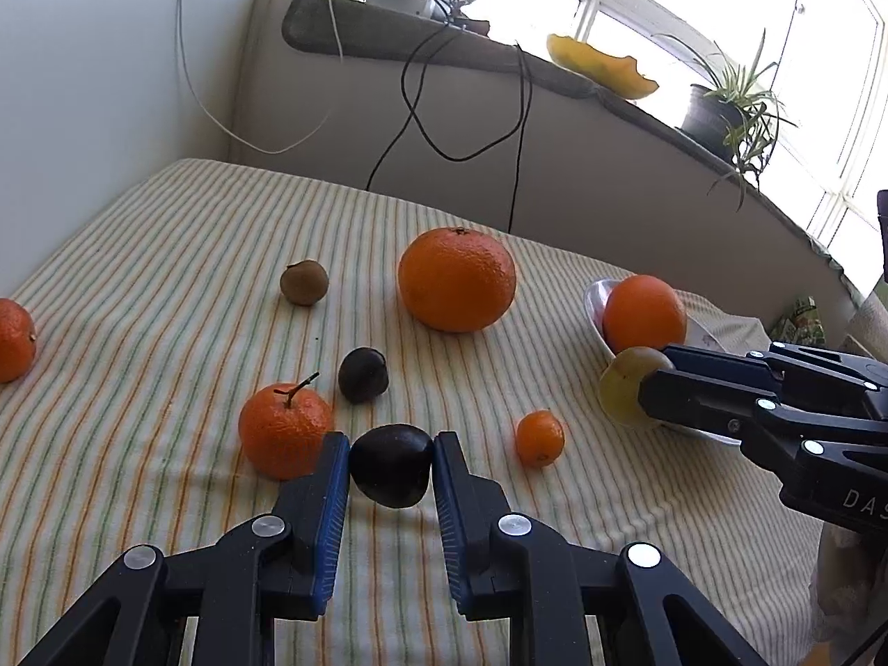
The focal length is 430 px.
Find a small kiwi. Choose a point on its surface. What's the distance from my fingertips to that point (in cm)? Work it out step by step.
Where the fingertips would meet: at (390, 446), depth: about 13.1 cm
Small kiwi: at (304, 282), depth: about 23.3 cm
Forward = object depth - fingertip depth = 23.3 - 13.1 = 10.2 cm
Right of the fingertips: about -4.8 cm
Down from the fingertips: about -6.4 cm
Straight-line distance = sqrt(forward^2 + right^2 + down^2) = sqrt(10.2^2 + (-4.8)^2 + (-6.4)^2) = 13.0 cm
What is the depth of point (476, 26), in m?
0.486
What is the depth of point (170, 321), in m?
0.204
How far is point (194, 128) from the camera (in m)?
0.394
